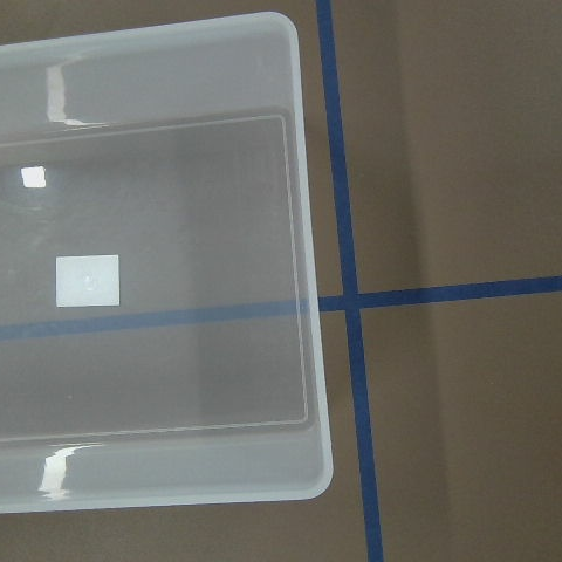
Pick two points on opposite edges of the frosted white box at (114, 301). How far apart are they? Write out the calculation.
Actual span ≈ 23.7 cm
Endpoints: (103, 34), (124, 505)
Span in the image = √((124 − 103)² + (505 − 34)²) = 471 px
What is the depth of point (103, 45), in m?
0.282
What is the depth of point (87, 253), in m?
0.377
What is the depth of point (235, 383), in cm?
36.6
